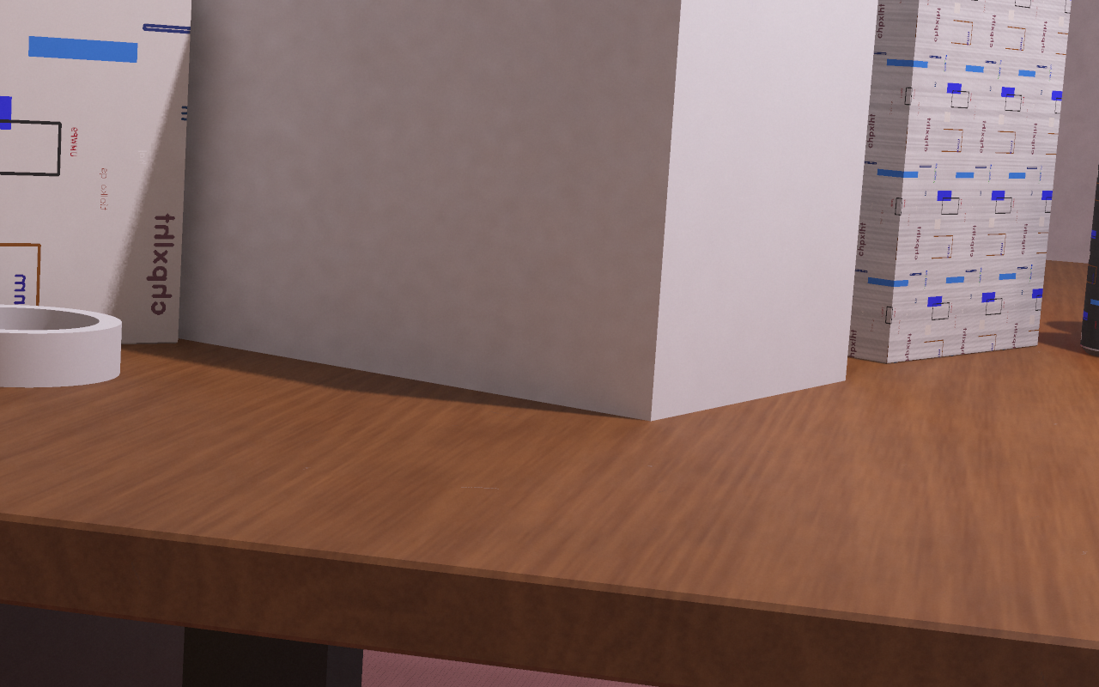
Of the surface at (667, 349) and the surface at (995, 211), nearest the camera position is the surface at (667, 349).
From the viewpoint of this photo, the surface at (832, 281) is 1037 mm away.
The real-world distance between the surface at (995, 211) and the surface at (832, 281) is approximately 214 mm.
From the lens, the surface at (647, 345) is about 898 mm away.
The range from the camera to the surface at (643, 99) is 890 mm.
